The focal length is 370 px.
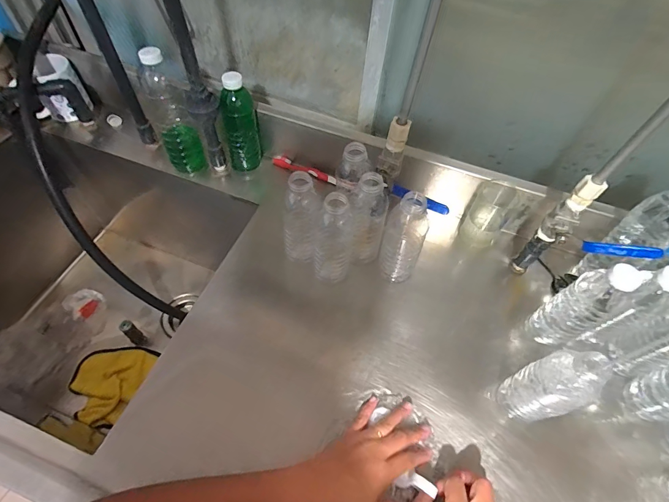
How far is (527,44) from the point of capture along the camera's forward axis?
59.0cm

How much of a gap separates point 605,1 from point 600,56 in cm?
7.2

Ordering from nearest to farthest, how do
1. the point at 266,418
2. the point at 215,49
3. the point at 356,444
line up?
the point at 356,444
the point at 266,418
the point at 215,49

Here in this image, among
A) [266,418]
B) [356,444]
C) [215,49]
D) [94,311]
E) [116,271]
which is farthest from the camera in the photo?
[94,311]

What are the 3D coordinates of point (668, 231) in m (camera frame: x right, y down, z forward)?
(0.442, -0.026, 0.495)

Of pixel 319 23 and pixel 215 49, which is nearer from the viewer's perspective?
pixel 319 23

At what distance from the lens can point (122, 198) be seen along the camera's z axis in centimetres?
113.9

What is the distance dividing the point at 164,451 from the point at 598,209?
71.0 centimetres

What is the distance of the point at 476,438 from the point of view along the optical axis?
0.48m

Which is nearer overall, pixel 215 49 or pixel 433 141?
pixel 433 141

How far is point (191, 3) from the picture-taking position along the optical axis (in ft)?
2.31

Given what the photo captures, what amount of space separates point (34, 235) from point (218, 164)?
0.65 metres

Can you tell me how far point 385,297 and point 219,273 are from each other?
25.9 centimetres

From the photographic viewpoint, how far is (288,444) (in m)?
0.47

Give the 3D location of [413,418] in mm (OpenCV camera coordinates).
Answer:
(102, 216, 482)

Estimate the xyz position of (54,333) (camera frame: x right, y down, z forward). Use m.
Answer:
(-0.667, 0.197, 0.891)

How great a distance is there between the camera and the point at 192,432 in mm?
480

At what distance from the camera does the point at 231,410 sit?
49.6 cm

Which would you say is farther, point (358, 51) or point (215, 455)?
point (358, 51)

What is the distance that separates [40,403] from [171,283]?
0.37 metres

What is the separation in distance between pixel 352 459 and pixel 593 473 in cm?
30.5

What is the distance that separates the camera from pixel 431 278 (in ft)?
2.55

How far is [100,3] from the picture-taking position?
25.80 inches
